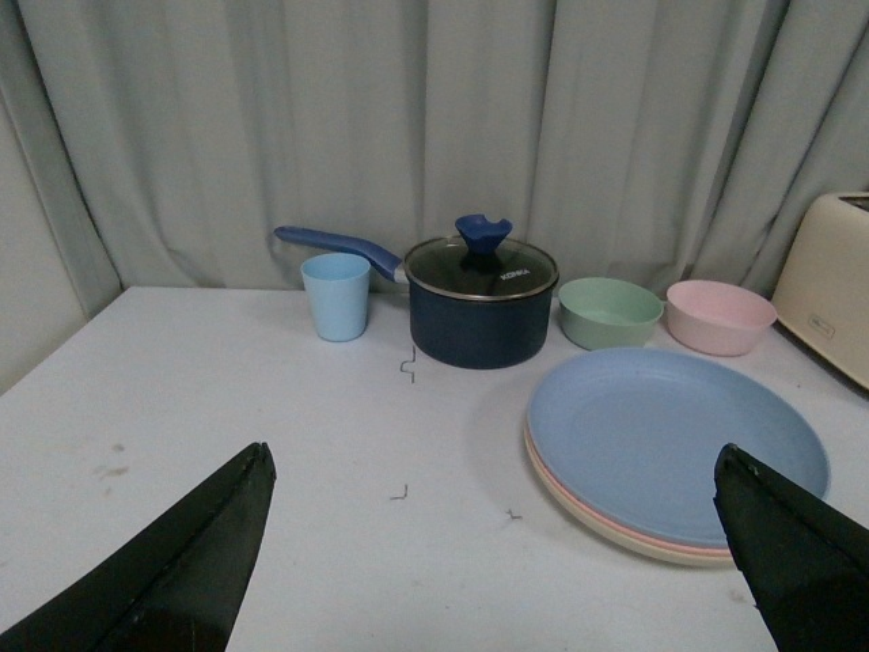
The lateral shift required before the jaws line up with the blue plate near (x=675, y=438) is 21 centimetres to the right.
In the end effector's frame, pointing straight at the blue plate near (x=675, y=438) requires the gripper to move down.
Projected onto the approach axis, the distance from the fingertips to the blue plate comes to 29 centimetres.
